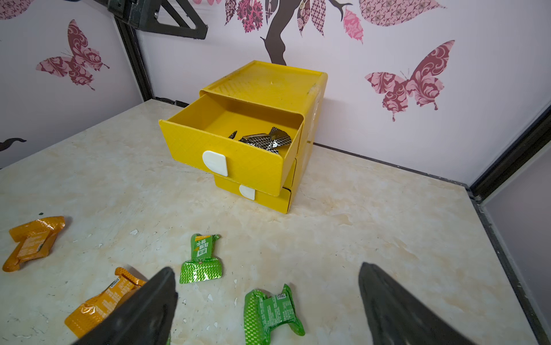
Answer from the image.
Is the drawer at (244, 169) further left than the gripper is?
Yes

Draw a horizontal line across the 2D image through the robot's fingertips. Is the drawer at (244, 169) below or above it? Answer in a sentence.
In the 2D image, the drawer at (244, 169) is above the robot's fingertips.

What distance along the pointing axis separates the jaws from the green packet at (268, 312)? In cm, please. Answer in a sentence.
Along the gripper's pointing direction, the green packet at (268, 312) lies ahead of the fingertips by 10.1 cm.

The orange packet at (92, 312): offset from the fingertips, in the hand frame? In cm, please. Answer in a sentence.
Reaching the orange packet at (92, 312) means the fingers travel 25.3 cm left, 21.0 cm down and 9.5 cm forward.

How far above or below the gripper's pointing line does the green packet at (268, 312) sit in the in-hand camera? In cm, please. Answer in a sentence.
The up/down offset of the green packet at (268, 312) from the tool axis, in the end effector's frame, is 21.7 cm down.

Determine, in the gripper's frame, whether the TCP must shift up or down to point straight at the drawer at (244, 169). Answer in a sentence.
To aim directly at the drawer at (244, 169), the end effector must shift, in its own frame, down.

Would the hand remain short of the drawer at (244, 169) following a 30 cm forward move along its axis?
No

